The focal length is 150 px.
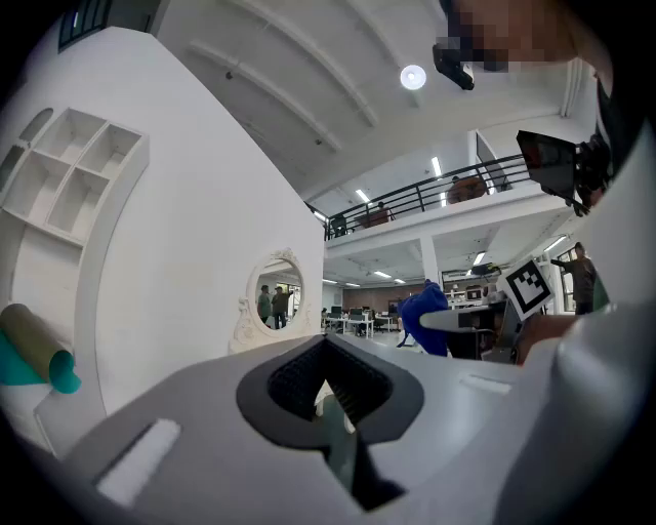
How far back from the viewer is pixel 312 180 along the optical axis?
5.100 m

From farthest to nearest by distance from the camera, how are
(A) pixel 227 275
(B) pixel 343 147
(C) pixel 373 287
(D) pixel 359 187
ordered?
(C) pixel 373 287
(D) pixel 359 187
(B) pixel 343 147
(A) pixel 227 275

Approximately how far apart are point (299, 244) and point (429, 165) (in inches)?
204.36

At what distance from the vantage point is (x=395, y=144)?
3485 millimetres

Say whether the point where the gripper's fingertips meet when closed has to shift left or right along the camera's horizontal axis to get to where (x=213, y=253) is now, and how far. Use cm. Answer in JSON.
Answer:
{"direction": "left", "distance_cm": 70.9}

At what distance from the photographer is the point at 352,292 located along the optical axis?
667.6 cm

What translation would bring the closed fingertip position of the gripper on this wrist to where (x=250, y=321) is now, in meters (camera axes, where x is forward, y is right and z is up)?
(0.831, -0.498, -0.366)

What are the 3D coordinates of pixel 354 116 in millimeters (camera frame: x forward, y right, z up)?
(3359, 843, 3974)

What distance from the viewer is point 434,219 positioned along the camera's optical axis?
2.425 meters

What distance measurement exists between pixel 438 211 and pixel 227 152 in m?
3.153

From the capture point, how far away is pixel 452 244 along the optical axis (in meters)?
2.779

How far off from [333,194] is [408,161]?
2.767 metres

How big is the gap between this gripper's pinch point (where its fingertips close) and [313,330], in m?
1.372

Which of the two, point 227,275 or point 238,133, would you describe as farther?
point 238,133

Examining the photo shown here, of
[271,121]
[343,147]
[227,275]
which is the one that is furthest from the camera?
[343,147]

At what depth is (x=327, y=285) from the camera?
634.9cm

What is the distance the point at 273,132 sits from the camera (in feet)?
12.083

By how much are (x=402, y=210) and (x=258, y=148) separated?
3363mm

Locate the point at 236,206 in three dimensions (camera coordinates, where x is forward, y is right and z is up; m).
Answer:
(1.019, -0.643, 0.386)

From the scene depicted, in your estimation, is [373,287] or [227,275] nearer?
[227,275]

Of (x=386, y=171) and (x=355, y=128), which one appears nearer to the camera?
(x=355, y=128)

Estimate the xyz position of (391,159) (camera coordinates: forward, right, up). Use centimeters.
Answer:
(361.9, 183.9, 273.2)

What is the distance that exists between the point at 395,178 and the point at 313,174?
2.822 meters

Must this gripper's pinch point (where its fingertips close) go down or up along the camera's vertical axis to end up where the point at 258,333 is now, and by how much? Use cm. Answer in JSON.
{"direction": "down", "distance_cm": 46.4}

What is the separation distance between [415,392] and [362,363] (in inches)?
1.14

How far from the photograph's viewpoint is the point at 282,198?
1.371 m

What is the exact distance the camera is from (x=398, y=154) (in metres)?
3.497
